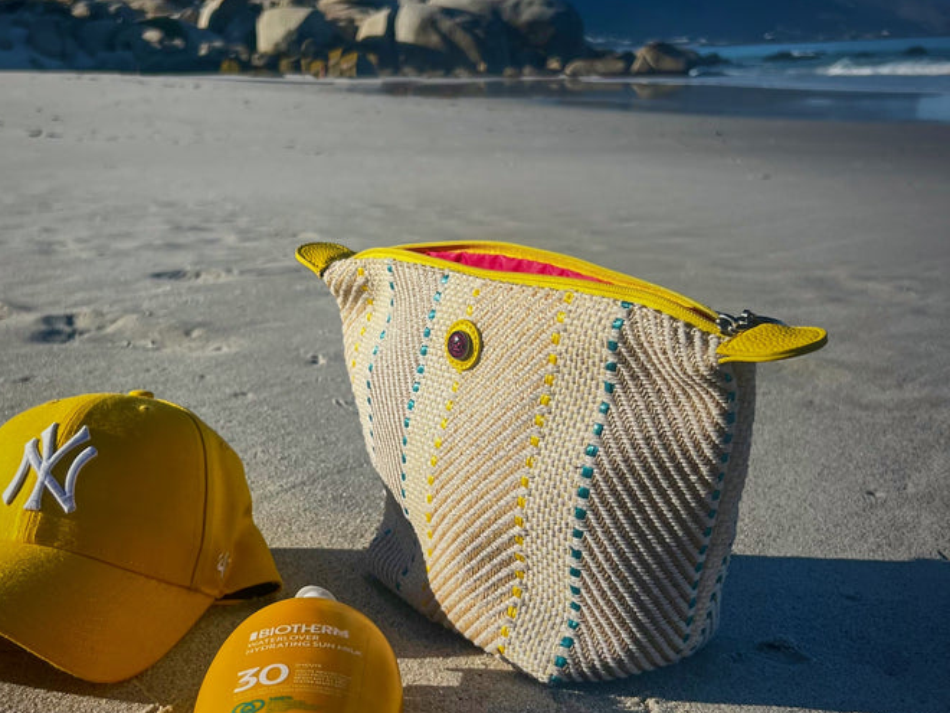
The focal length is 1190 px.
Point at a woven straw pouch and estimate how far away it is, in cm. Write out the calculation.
Position in the image: (552, 445)
Endpoints: (390, 251), (703, 643)
Apparent size = sqrt((703 - 390)^2 + (643 - 251)^2) = 502 px
True size ≈ 27.4 cm
Depth = focal length * true size / apparent size = 1190 * 27.4 / 502 = 65.0 cm
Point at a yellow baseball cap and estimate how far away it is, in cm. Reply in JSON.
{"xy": [94, 535], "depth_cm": 63.1}
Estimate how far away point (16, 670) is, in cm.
66.2
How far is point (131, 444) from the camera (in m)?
0.665
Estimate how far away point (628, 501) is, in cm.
62.6
